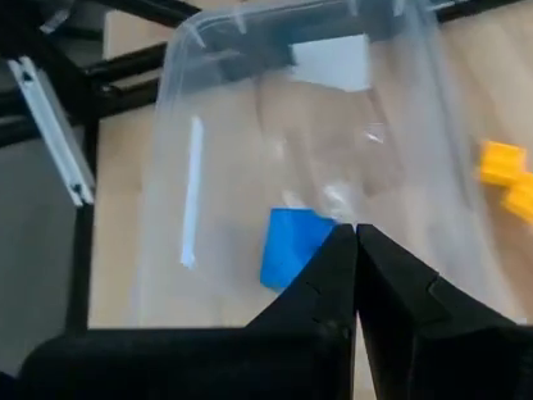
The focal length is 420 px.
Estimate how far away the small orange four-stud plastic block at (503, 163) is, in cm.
34.0
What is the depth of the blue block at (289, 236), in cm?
34.5
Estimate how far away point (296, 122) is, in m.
0.43
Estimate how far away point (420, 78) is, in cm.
43.4
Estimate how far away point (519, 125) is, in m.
0.39
